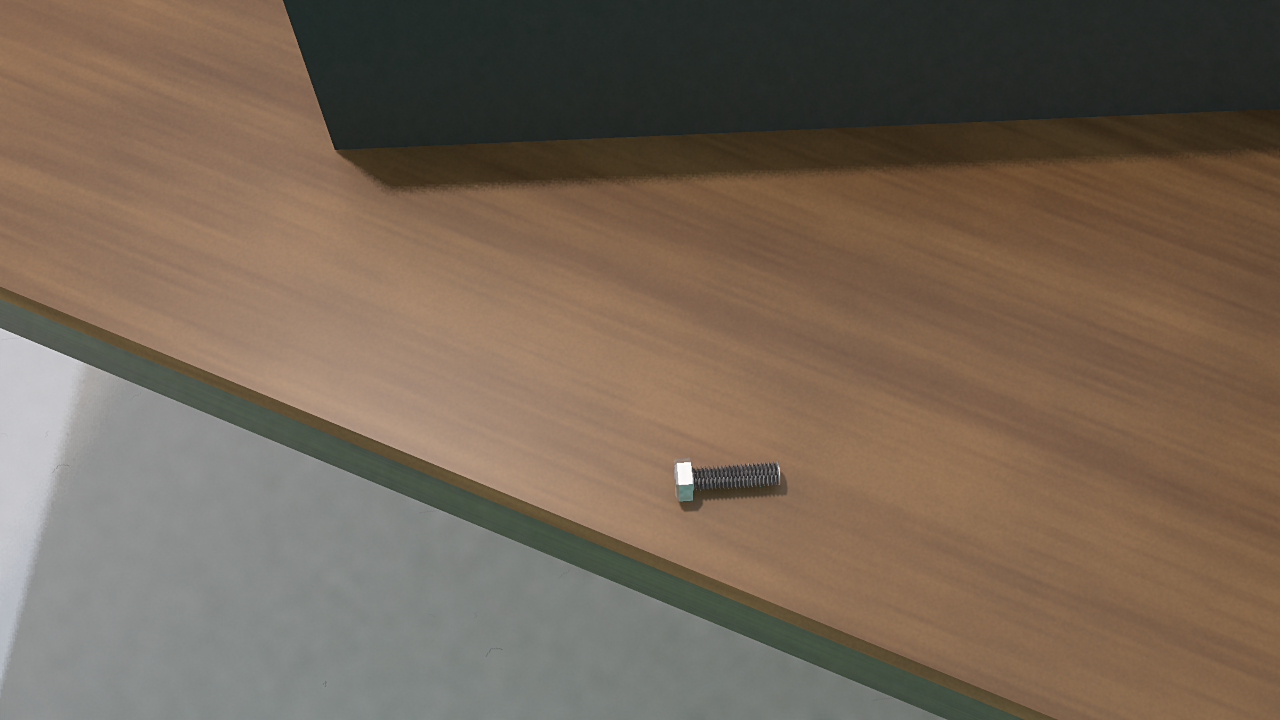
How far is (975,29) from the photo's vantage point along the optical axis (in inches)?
13.27

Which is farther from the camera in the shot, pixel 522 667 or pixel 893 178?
pixel 522 667

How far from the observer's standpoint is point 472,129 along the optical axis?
0.36 metres

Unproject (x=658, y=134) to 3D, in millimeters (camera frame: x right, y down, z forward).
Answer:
(4, -49, 370)

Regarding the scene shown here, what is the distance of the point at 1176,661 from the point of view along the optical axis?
33.0 cm

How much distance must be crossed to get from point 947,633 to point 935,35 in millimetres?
118

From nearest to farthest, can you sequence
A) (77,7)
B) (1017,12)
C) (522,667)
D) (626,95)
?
(1017,12), (626,95), (77,7), (522,667)

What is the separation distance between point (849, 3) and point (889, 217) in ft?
0.18

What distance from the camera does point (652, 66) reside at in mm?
344

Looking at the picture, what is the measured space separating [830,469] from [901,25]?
9.0cm

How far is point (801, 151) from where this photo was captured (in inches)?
14.59

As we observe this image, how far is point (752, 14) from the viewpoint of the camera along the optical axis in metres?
0.33

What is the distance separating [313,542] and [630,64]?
0.67 metres

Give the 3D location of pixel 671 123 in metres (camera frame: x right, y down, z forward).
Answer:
(0.007, -0.051, 0.366)

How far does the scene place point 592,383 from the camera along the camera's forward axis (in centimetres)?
35.1

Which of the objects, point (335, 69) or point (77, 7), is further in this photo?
point (77, 7)

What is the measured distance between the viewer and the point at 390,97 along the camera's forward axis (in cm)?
35.0

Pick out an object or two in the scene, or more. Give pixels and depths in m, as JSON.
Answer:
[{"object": "bolt", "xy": [721, 476], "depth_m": 0.338}]
